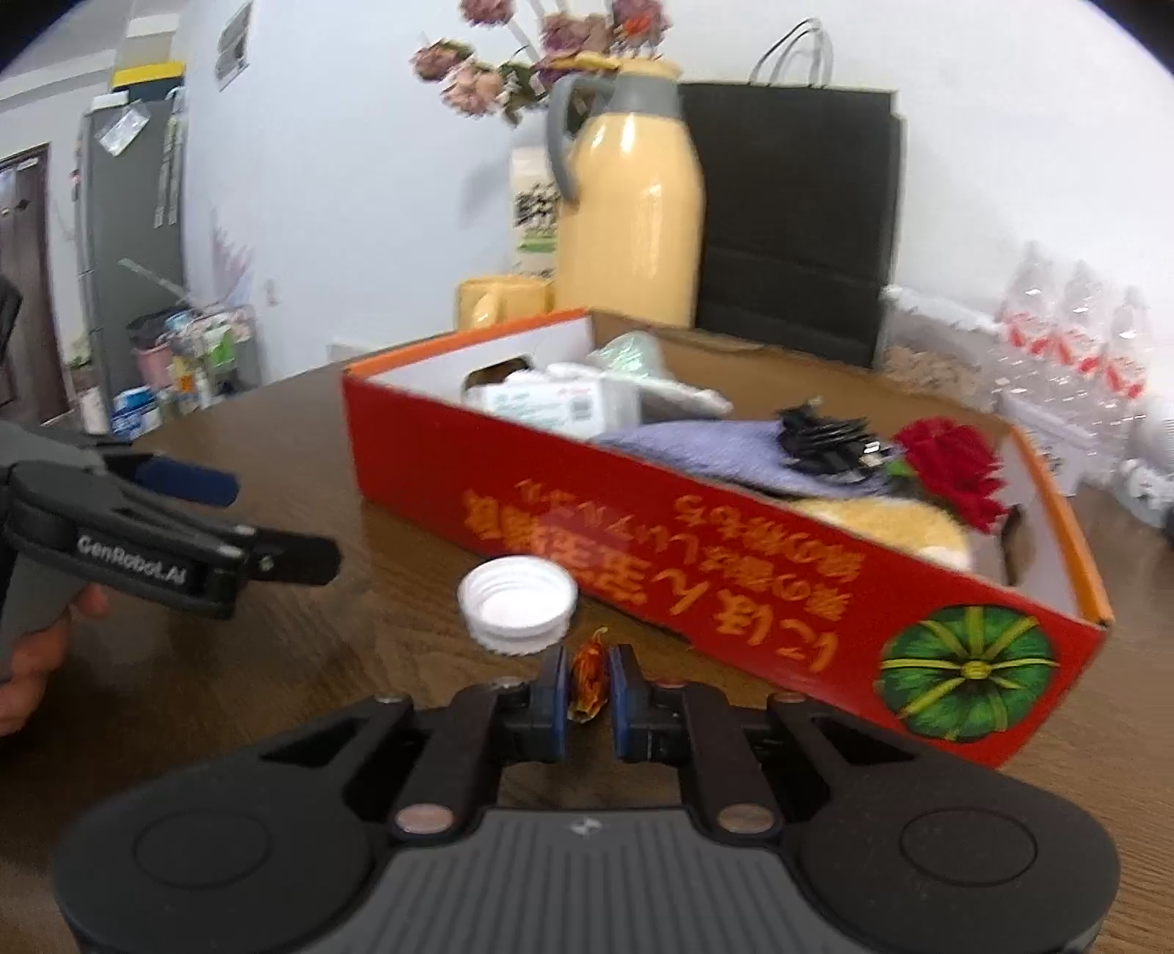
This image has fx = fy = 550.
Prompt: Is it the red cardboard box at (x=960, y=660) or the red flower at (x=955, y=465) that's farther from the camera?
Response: the red flower

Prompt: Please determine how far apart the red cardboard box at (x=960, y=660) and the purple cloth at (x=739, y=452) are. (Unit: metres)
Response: 0.116 m

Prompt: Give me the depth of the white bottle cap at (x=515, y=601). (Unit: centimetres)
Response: 19.6 cm

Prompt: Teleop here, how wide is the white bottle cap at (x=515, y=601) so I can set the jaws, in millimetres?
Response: 41 mm

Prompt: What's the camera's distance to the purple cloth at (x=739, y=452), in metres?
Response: 0.211 m

